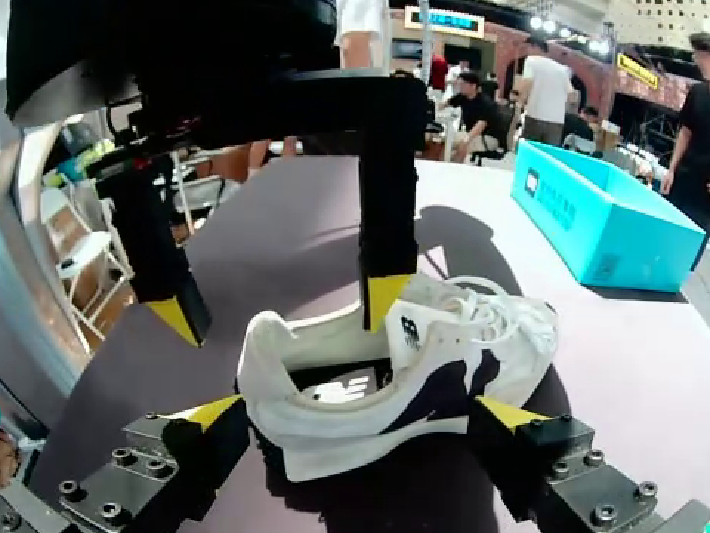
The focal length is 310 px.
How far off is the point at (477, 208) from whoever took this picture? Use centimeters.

Depth: 59.6 centimeters.

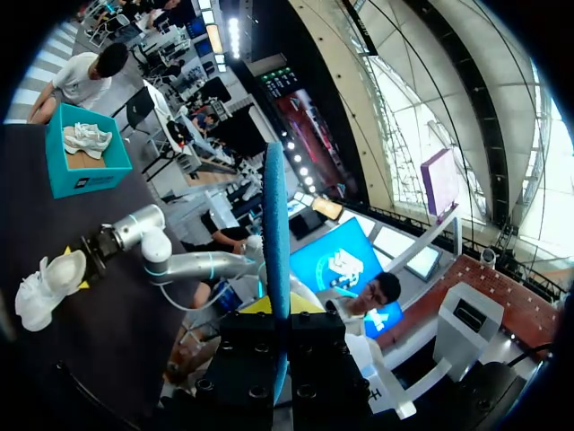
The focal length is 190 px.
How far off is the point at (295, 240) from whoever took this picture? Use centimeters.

Depth: 592.7 centimeters.

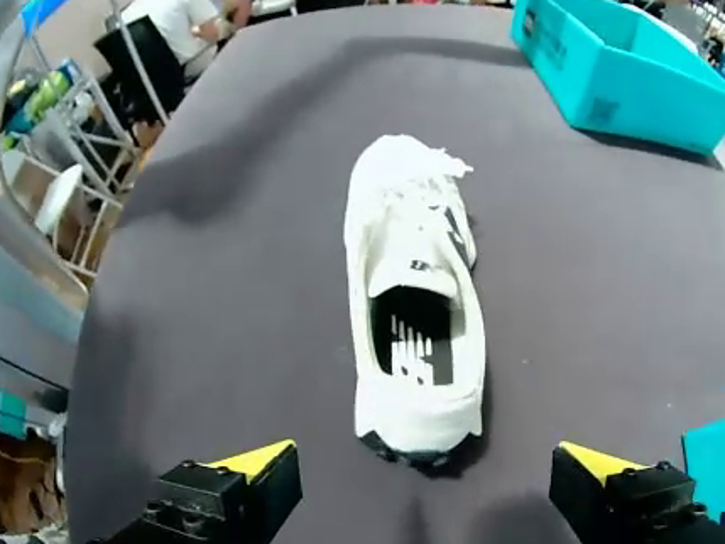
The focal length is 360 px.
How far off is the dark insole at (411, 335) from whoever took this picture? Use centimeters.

Depth: 24.2 centimeters.

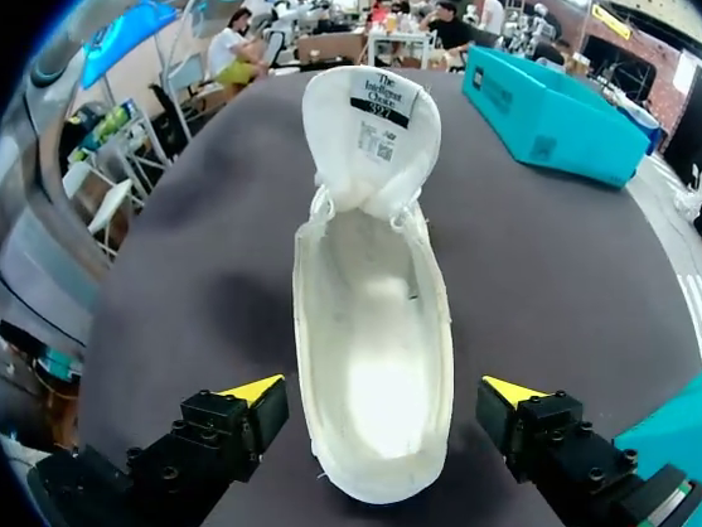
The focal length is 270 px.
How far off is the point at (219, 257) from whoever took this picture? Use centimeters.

Depth: 27.2 centimeters.

